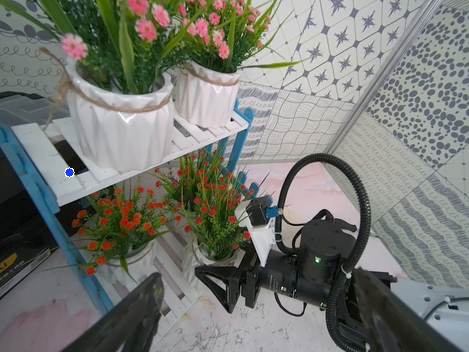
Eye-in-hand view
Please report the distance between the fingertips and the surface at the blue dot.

0.204 metres.

